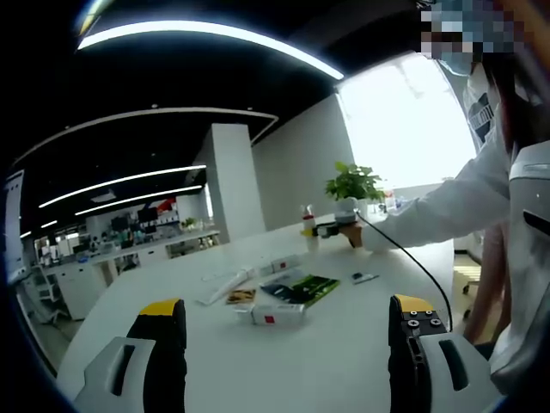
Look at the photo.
Between the potted plant seen at (352, 185) and the surface at (253, 329), the more distant from the lens is the potted plant seen at (352, 185).
The camera sees the white table seen at (361, 345) at a depth of 166 millimetres.
The range from the camera to the green packet seen at (302, 288) is 359 millimetres.
Along the camera's viewing axis, the white tube seen at (225, 288) is 393 millimetres out.
The distance between the camera and the white box seen at (277, 315) comes out to 249 millimetres.
Given the surface at (222, 283) and the surface at (318, 167), the farther one from the lens is the surface at (318, 167).
The camera is separated from the surface at (297, 181) by 2859 millimetres.
